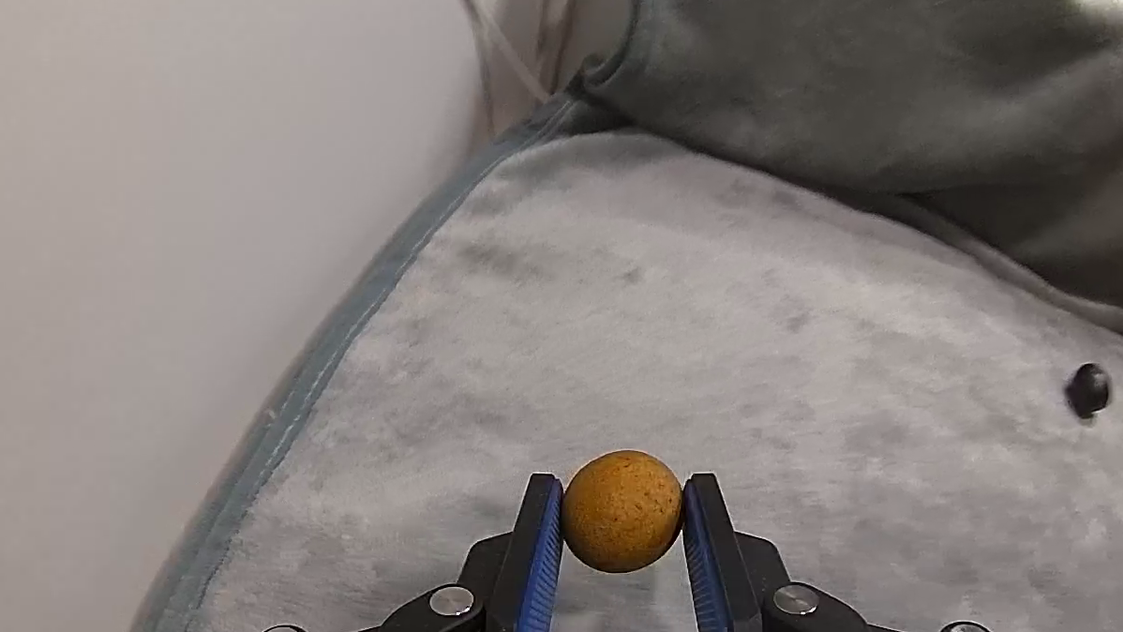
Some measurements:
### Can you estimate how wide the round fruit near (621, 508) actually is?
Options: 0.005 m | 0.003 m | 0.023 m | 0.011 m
0.023 m

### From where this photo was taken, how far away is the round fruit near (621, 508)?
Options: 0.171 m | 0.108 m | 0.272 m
0.108 m

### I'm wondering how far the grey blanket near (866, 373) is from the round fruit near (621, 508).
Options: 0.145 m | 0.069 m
0.145 m

